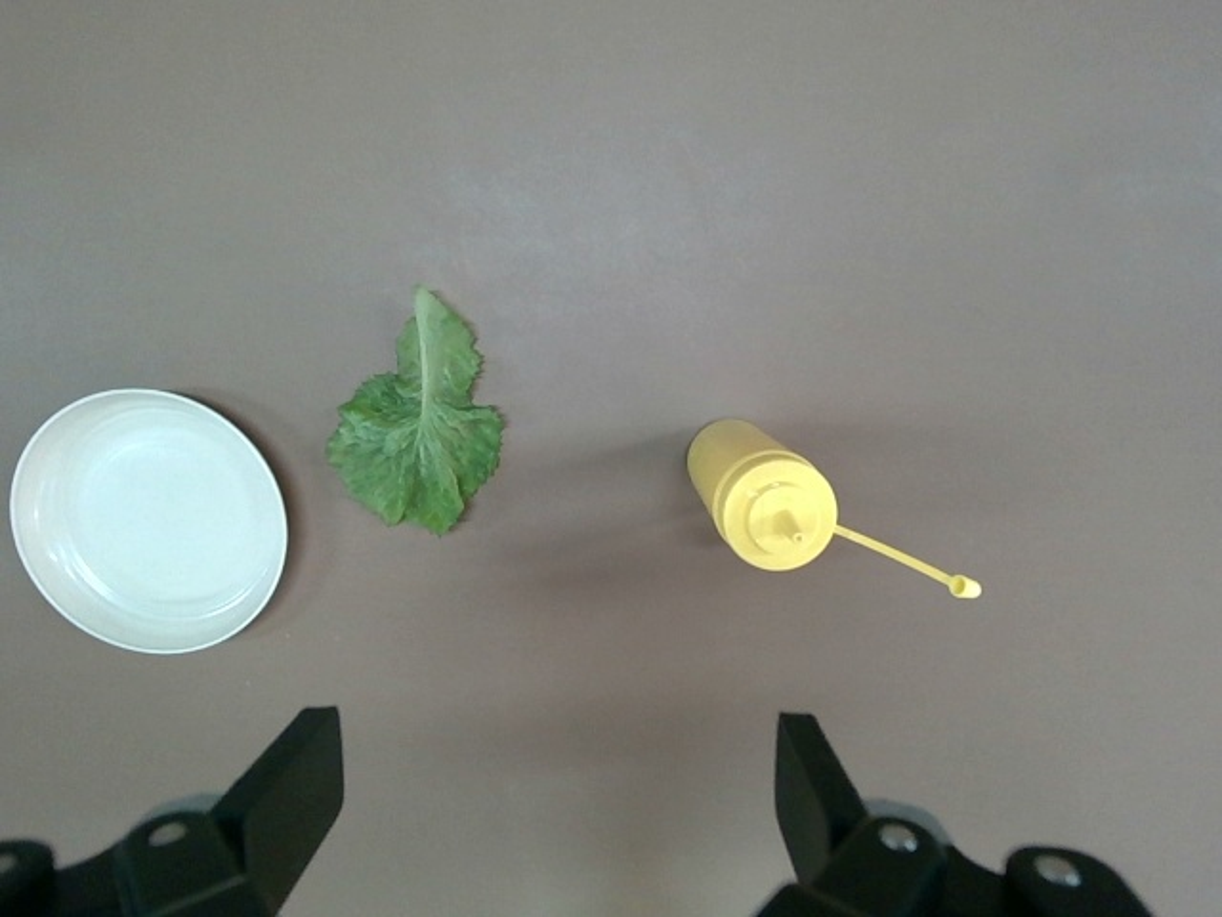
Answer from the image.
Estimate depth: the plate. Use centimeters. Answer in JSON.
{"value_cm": 55.0}
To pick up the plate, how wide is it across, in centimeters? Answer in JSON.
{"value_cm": 19.8}
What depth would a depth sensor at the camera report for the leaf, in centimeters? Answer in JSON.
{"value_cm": 53.1}
